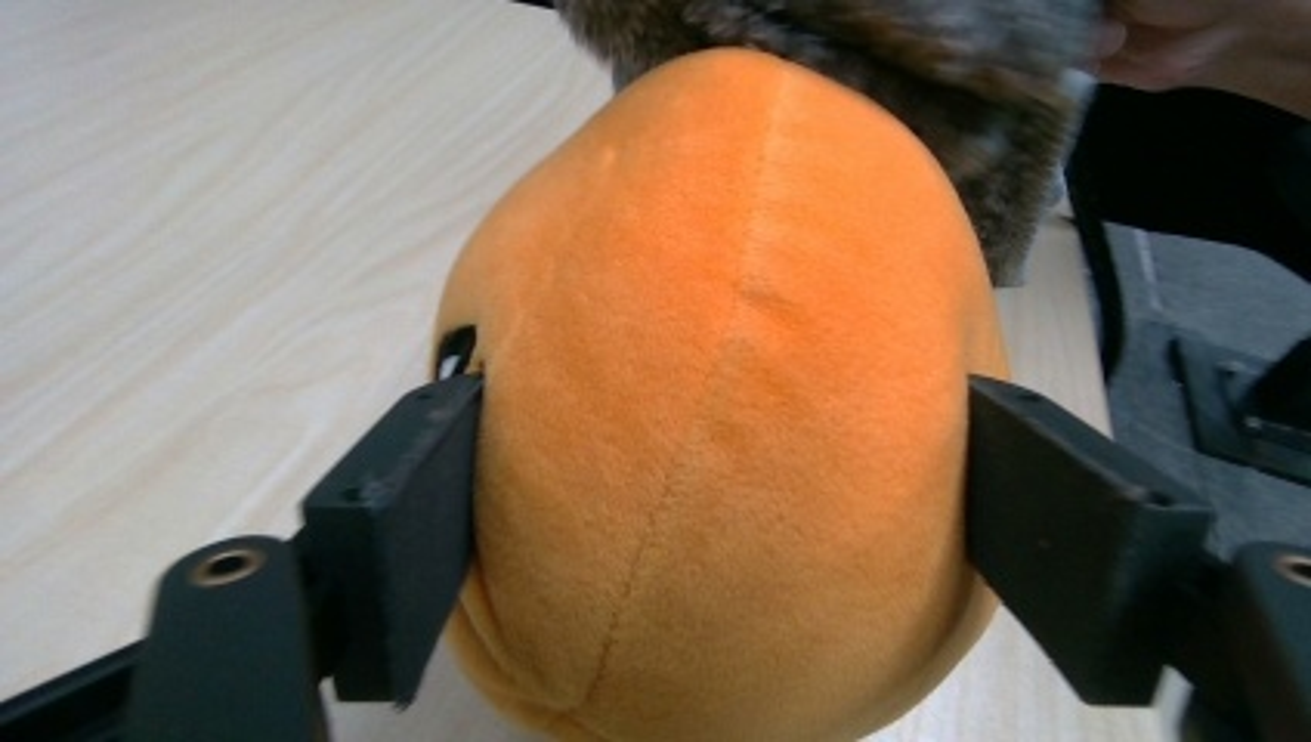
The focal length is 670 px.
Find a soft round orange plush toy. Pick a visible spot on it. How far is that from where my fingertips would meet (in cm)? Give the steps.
Where the fingertips would meet: at (716, 409), depth ≈ 11.2 cm
Soft round orange plush toy: at (721, 292), depth ≈ 7.5 cm
Ahead = object depth - fingertip depth = 7.5 - 11.2 = -3.7 cm
Right of the fingertips ≈ -0.3 cm
Down from the fingertips ≈ -1.5 cm
Distance = √(ahead² + right² + down²) = √((-3.7)² + (-0.3)² + (-1.5)²) = 4.0 cm
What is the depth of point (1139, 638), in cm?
6.7
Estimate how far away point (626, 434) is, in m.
0.075
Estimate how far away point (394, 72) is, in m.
0.347
